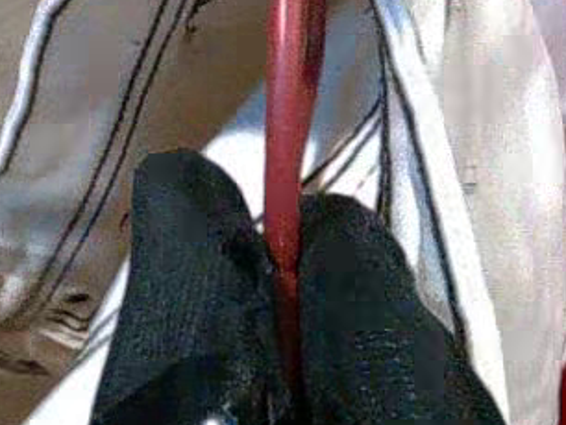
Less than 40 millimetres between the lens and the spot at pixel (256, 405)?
No
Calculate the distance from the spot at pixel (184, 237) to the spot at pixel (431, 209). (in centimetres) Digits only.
4
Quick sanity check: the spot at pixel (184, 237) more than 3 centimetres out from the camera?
Yes
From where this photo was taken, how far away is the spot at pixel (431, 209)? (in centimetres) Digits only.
10
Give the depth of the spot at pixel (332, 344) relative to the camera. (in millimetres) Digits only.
68
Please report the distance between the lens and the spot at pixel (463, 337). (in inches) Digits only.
4
